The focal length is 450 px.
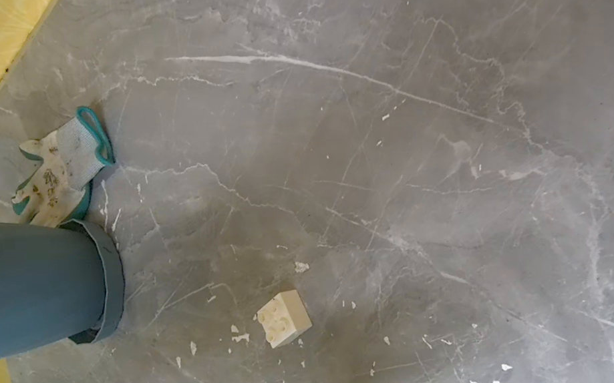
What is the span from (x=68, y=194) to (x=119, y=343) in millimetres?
172

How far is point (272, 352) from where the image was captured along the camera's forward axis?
39.8 centimetres

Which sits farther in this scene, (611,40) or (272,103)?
(272,103)

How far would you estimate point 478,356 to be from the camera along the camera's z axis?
27.3 cm

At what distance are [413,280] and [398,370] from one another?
64 mm

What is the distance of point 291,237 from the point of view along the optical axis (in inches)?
15.27

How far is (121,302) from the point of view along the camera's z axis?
549mm

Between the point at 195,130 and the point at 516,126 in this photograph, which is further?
the point at 195,130

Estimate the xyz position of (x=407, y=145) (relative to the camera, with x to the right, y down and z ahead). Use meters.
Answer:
(0.073, -0.030, 0.318)

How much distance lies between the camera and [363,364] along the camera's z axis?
334 mm

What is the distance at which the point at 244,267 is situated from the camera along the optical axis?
425 mm

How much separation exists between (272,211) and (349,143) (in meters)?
0.094

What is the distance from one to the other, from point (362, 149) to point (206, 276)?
0.686 ft

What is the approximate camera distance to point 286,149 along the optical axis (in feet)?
1.300

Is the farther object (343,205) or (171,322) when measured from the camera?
(171,322)

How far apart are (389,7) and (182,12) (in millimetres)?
239

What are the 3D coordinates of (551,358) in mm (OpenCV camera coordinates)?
(148, 94, 242)

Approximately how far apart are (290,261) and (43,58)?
1.540 ft

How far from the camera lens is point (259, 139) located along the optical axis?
418 mm

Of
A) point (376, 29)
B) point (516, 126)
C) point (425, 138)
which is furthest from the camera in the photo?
point (376, 29)

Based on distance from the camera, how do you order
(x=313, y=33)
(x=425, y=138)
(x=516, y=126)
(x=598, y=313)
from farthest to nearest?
(x=313, y=33) → (x=425, y=138) → (x=516, y=126) → (x=598, y=313)

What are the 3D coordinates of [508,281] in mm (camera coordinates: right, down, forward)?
(127, 52, 263)

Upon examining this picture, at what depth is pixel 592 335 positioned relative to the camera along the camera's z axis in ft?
0.747
